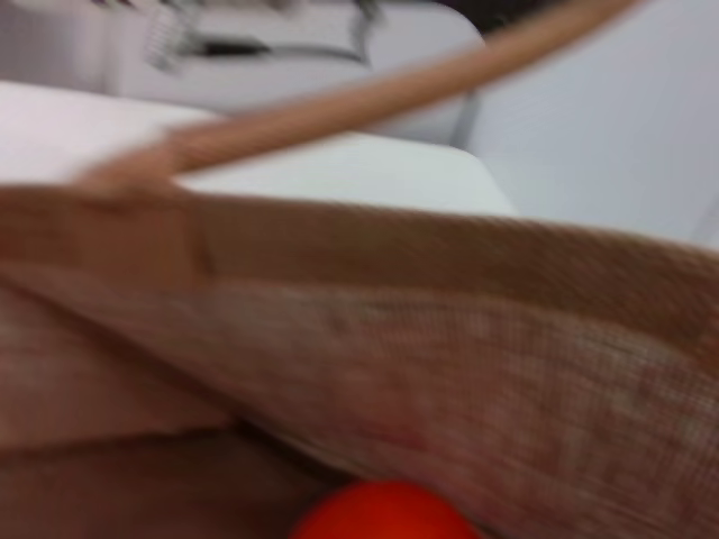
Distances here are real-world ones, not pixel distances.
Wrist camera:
What's the length of the vector from point [85, 54] to point [49, 172]? No need to be exact. Tell me briefly.
About 21 cm.
Compare the depth of point [85, 54] and point [49, 172]. Which is farther? Answer in a sentence.
It would be point [85, 54].
Say the depth of point [103, 43]. No need to be exact. Tell me briefly.
Maybe 65 cm.
